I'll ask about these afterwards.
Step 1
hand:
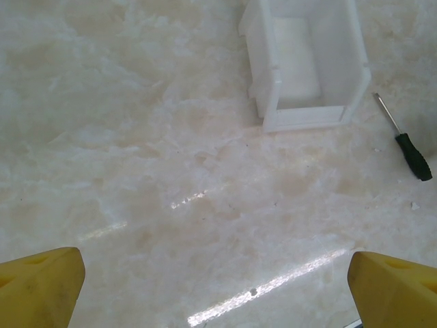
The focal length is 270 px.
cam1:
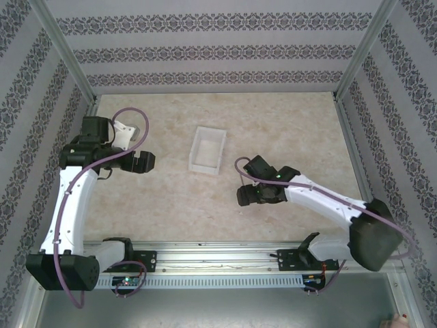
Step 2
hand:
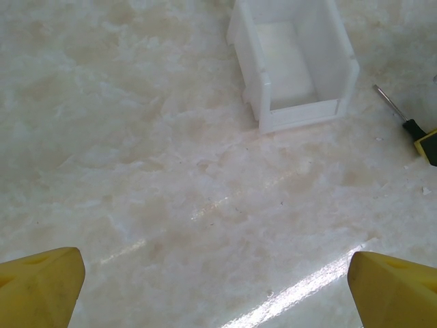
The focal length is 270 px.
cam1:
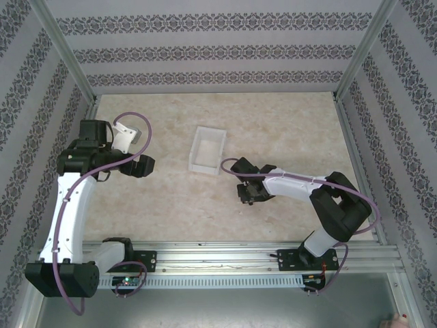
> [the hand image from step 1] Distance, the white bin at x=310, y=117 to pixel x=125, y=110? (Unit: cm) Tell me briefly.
The distance is about 22.6 cm.
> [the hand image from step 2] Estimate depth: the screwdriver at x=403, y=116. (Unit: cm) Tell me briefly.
Close to 39.5 cm.
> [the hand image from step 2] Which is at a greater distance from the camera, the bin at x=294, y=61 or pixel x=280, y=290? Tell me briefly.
The bin at x=294, y=61 lies farther out.
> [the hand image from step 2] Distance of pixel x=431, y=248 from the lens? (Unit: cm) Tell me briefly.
I'd estimate 36.2 cm.
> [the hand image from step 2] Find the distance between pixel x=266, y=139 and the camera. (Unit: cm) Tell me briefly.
Looks like 36.1 cm.
